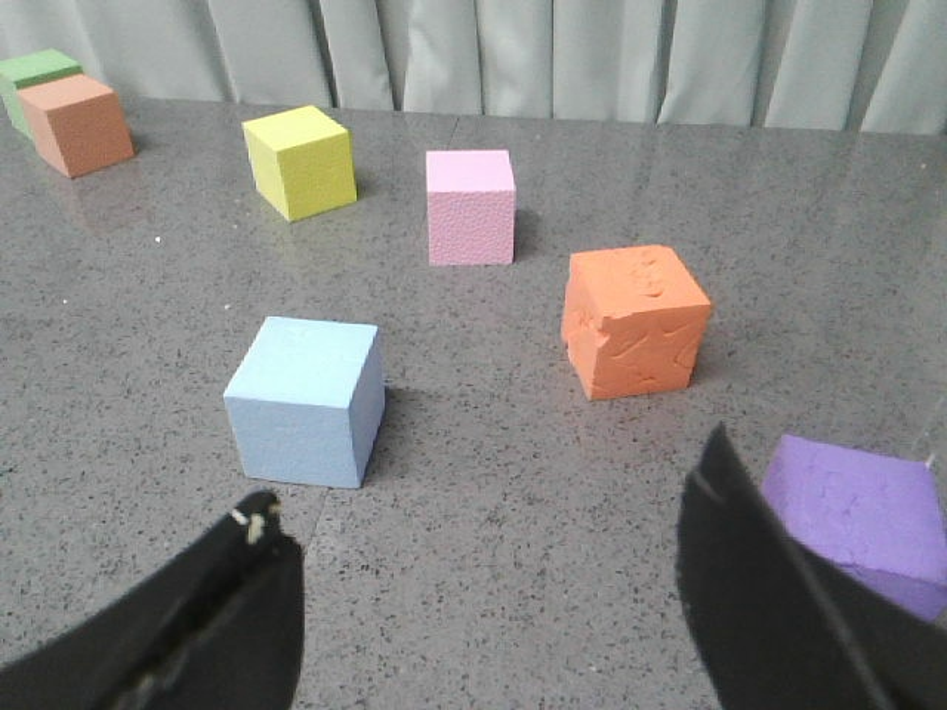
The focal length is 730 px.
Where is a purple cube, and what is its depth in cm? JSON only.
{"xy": [863, 509], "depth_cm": 28.5}
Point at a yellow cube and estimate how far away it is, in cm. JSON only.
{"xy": [301, 151], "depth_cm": 54.3}
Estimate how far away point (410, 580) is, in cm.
32.8
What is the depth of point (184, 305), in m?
0.487
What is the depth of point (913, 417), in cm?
40.5
